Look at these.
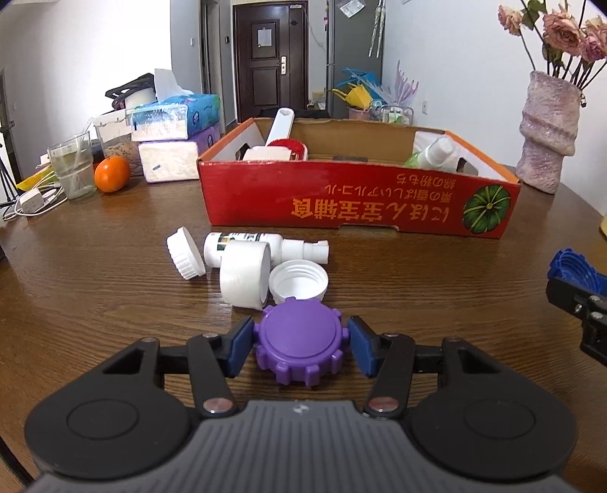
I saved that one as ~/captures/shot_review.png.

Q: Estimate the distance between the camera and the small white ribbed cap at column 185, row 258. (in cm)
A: 19 centimeters
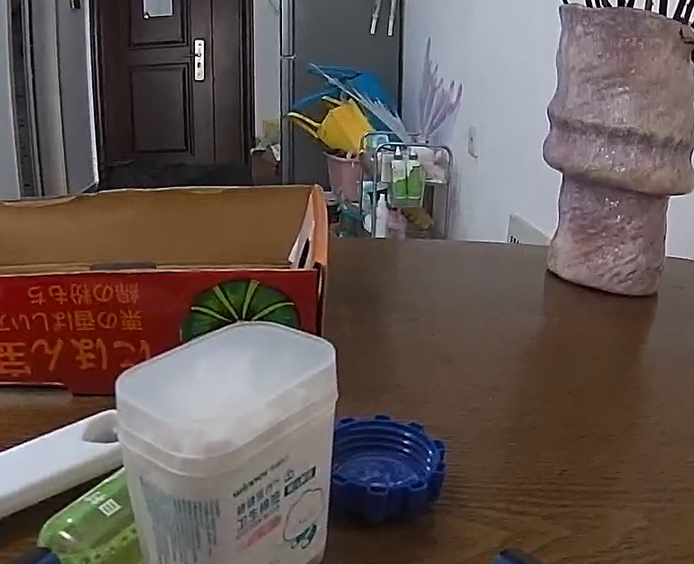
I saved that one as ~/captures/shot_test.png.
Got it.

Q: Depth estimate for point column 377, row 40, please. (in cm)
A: 292 centimeters
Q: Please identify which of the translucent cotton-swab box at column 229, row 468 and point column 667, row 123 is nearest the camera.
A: The translucent cotton-swab box at column 229, row 468
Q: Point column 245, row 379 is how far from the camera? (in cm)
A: 17 centimeters
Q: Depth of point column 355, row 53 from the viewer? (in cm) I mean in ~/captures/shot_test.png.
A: 293 centimeters
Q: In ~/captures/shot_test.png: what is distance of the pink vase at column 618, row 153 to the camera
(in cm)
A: 49 centimeters
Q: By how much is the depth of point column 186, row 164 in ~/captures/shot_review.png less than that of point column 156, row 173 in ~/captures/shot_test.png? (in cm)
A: 139 centimeters
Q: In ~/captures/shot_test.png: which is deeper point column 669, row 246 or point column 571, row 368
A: Point column 669, row 246
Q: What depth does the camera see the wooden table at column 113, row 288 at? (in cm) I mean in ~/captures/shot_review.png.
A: 21 centimeters
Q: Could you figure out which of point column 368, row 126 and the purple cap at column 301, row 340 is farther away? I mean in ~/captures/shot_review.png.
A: Point column 368, row 126
